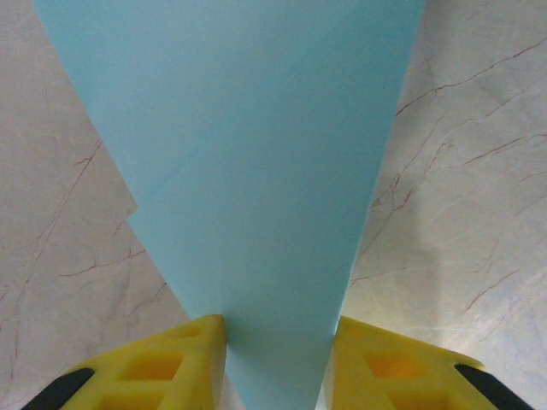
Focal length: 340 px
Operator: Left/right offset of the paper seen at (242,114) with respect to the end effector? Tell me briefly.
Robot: About 0.4 inches to the left.
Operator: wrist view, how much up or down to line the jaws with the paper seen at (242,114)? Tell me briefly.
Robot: A correction of 2.0 inches up.
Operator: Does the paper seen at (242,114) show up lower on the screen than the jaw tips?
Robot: No.
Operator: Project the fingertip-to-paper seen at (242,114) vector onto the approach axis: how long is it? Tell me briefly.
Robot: 1.6 inches more.
